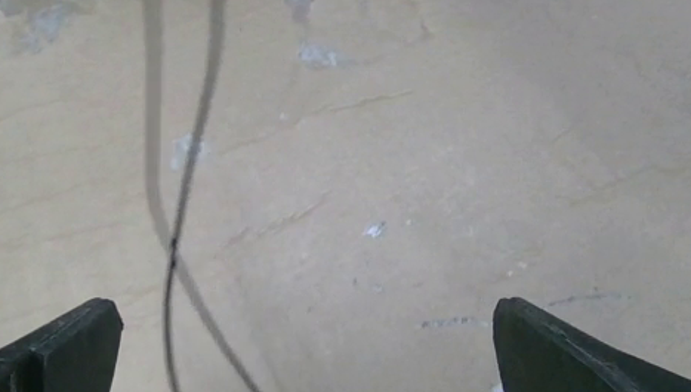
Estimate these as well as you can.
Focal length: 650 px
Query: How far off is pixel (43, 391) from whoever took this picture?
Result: 103 millimetres
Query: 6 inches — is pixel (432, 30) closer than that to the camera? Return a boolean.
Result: false
